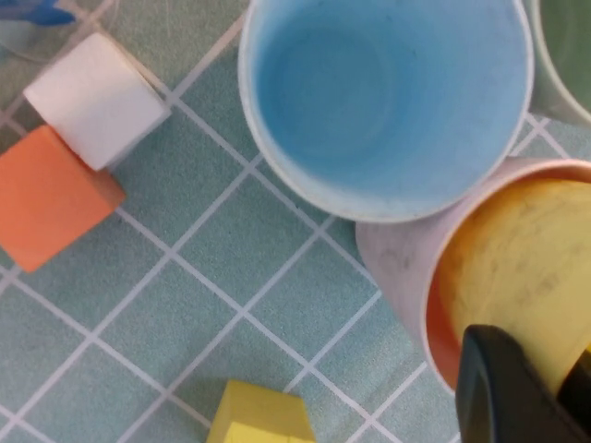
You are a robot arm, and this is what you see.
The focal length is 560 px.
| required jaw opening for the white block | 3.3 cm |
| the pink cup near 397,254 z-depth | 16.8 cm |
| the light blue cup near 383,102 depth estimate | 22.2 cm |
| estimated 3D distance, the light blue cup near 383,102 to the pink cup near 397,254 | 7.9 cm |
